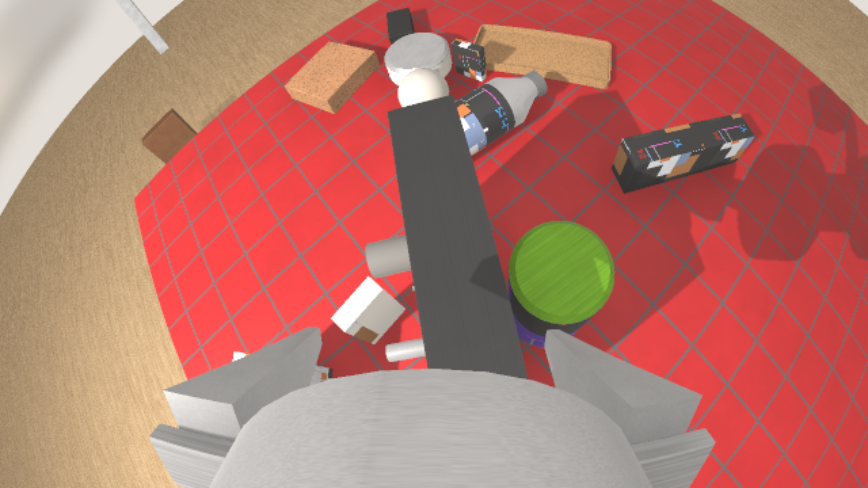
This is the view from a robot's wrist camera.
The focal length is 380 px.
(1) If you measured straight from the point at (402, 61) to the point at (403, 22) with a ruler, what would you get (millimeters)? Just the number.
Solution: 104
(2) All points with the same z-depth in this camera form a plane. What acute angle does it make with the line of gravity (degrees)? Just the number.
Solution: 65
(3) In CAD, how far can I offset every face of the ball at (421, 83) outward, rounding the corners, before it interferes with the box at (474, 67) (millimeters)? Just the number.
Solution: 42
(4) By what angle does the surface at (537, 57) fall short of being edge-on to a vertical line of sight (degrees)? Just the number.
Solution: 90
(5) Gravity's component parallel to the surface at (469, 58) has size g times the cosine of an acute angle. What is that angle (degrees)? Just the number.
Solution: 0
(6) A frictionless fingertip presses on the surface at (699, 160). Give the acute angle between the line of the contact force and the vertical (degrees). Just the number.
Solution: 90
